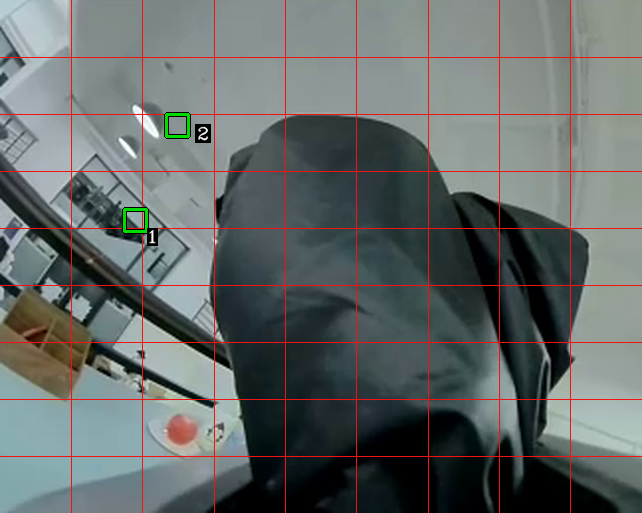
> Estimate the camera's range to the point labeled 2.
5.69 m
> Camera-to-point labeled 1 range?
6.91 m
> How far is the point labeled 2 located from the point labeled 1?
2.51 m
